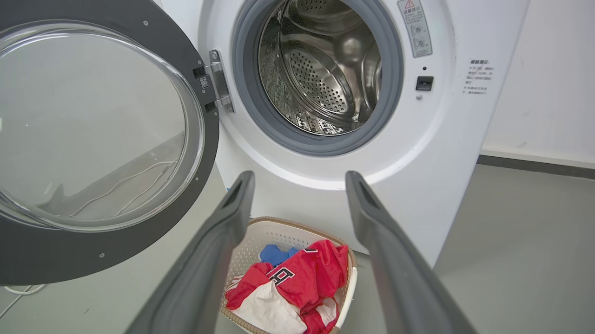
depth at the spot at (x=487, y=103) (cm): 31.2
depth at the spot at (x=259, y=285) (cm): 48.8
depth at the spot at (x=533, y=300) (cm): 49.1
depth at the spot at (x=210, y=199) (cm): 90.6
depth at the spot at (x=337, y=250) (cm): 50.2
depth at the spot at (x=301, y=310) (cm): 47.5
the spot at (x=305, y=256) depth (from camera) (cm): 49.3
